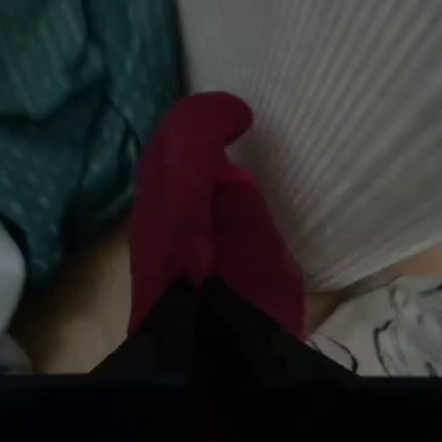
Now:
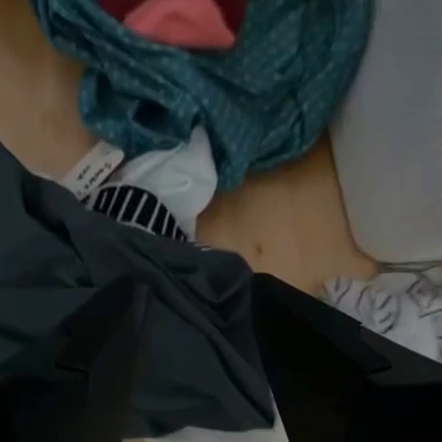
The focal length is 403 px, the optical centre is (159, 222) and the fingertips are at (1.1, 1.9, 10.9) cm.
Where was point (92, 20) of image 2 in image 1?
out of view
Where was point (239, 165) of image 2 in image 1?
[36, 230]
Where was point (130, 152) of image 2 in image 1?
out of view
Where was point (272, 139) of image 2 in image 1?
[99, 174]
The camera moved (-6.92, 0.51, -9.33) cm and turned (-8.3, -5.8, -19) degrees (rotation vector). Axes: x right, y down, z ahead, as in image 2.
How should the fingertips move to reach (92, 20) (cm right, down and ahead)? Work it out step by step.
In image 1: out of view, so can't triangulate
Estimated depth ~ 23.1 cm
Right of the camera = (x - centre x) * depth / focal length = (92 - 159) * 23.1 / 403 = -3.8 cm
Down from the camera = (y - centre y) * depth / focal length = (20 - 222) * 23.1 / 403 = -11.6 cm
From the fingertips = (right, down, depth) - fingertips = (-3.8, -11.6, 23.1) - (1.1, 1.9, 10.9) = (-4.9, -13.5, 12.2) cm
Between the fingers? no
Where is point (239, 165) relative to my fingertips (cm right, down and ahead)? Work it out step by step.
In image 1: (36, 230)
Lens distortion: small
Without the rotation = (36, 230) rotated by (8.3, 5.8, 19) degrees = (91, 139)
Disparity in x = 91 - 239 = -148 px
Pixels from centre = 91 - 159 = -68 px
Depth = (focal length * move right - pixels from centre * move ahead) / disparity = (403 * (-6.92) - (-68) * (-9.33)) / (-148) = (-2788.76 - 634.44) / (-148) = -3423.2 / (-148) = 23.1 cm
Right of the camera = (x - centre x) * depth / focal length = (239 - 159) * 23.1 / 403 = 4.6 cm
Down from the camera = (y - centre y) * depth / focal length = (165 - 222) * 23.1 / 403 = -3.3 cm
From the fingertips = (right, down, depth) - fingertips = (4.6, -3.3, 23.1) - (1.1, 1.9, 10.9) = (3.5, -5.2, 12.2) cm
Between the fingers? no
